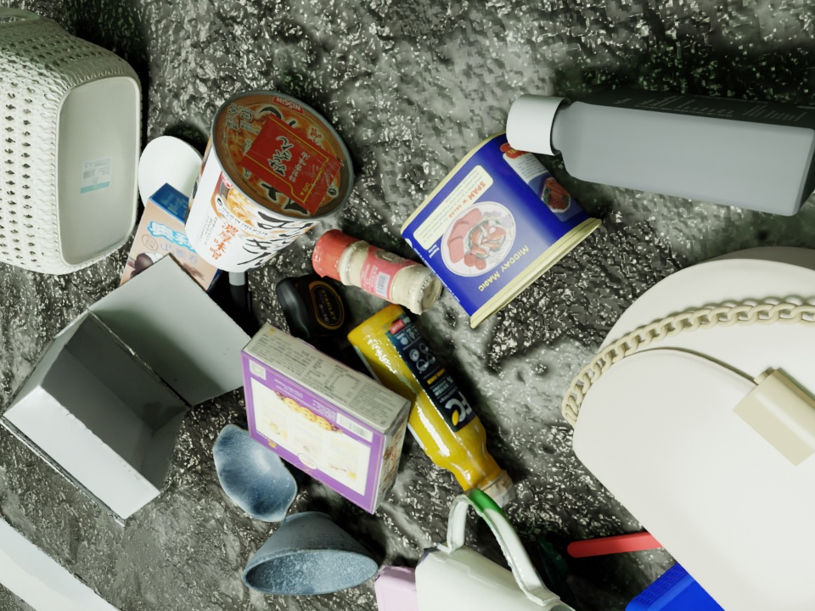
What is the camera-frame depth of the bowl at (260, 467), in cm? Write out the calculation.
Opposite edges: (213, 445), (290, 507)
Physical span across the line of sight ≈ 10.2 cm
Apparent span = √((290 - 213)² + (507 - 445)²) = 99 px
Focal length ≈ 780 px
Depth = focal length · physical span / apparent span = 780 · 10.2 / 99 = 80.4 cm
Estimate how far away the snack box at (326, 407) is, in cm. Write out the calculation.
Opposite edges: (241, 366), (399, 461)
Physical span across the line of sight ≈ 16.1 cm
Apparent span = √((399 - 241)² + (461 - 366)²) = 184 px
Depth = focal length · physical span / apparent span = 780 · 16.1 / 184 = 68.3 cm
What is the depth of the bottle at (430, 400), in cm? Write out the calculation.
Opposite edges: (371, 316), (501, 506)
Physical span across the line of sight ≈ 19.3 cm
Apparent span = √((501 - 371)² + (506 - 316)²) = 230 px
Depth = focal length · physical span / apparent span = 780 · 19.3 / 230 = 65.5 cm
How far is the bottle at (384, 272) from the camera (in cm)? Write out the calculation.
Opposite edges: (314, 245), (439, 296)
Physical span across the line of sight ≈ 11.2 cm
Apparent span = √((439 - 314)² + (296 - 245)²) = 135 px
Depth = focal length · physical span / apparent span = 780 · 11.2 / 135 = 64.7 cm
